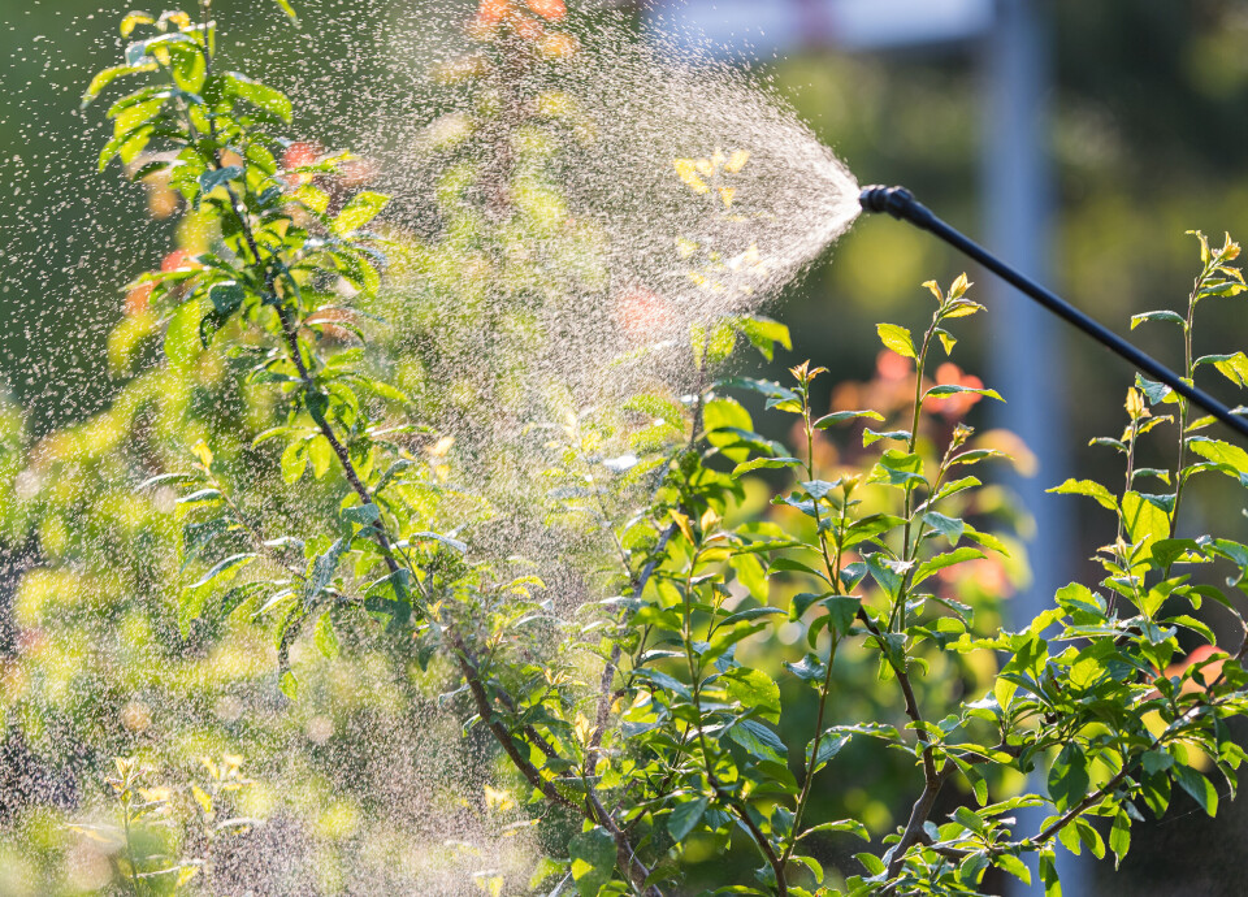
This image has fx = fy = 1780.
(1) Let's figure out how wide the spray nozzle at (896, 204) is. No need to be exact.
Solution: 18 mm
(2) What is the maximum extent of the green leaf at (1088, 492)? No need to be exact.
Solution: 46 mm
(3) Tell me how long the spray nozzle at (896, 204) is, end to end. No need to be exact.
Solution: 47 mm
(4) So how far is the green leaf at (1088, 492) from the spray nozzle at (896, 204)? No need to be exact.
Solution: 229 mm
